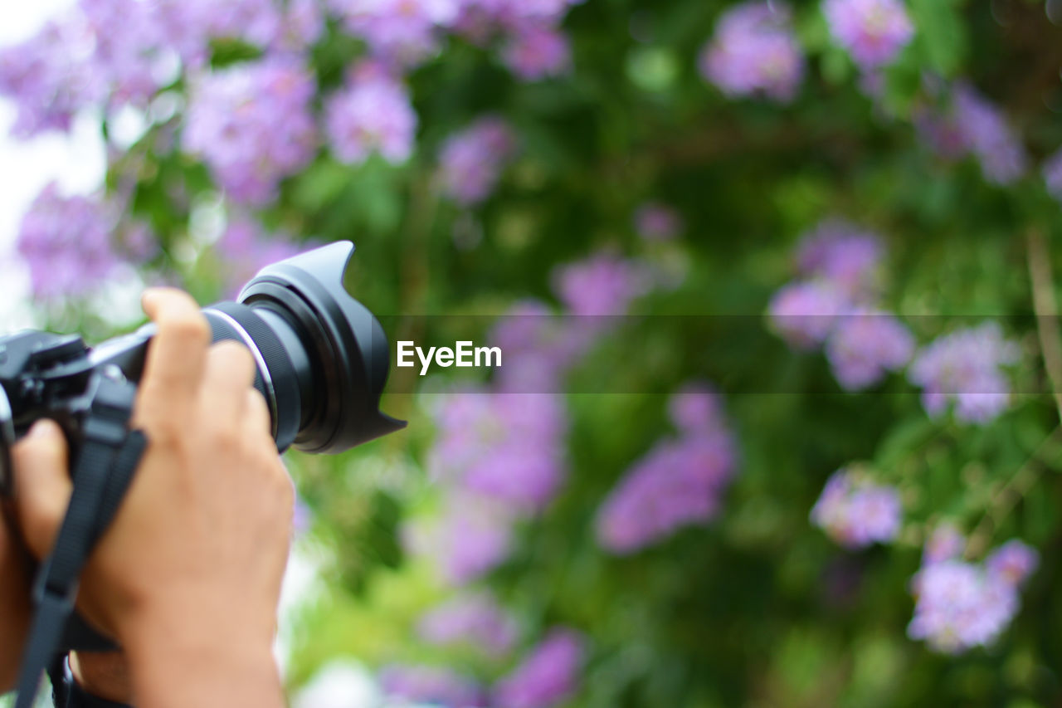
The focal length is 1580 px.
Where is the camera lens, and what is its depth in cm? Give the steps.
Position in the image: (312, 352)
Opposite edges: (276, 262), (353, 446)
Span in pixels = √((353 - 276)² + (446 - 262)²) = 199 px
Actual span ≈ 9.0 cm
Depth = focal length · actual span / span in pixels = 1580 · 9.0 / 199 = 71.5 cm
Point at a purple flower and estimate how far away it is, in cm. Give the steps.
Position in the image: (671, 480)
Opposite edges: (611, 552), (720, 412)
Span in pixels = √((720 - 611)² + (552 - 412)²) = 177 px
Actual span ≈ 13.5 cm
Depth = focal length · actual span / span in pixels = 1580 · 13.5 / 177 = 120.5 cm
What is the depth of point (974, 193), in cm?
102.8
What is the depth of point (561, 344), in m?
1.283
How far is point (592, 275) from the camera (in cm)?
123.9
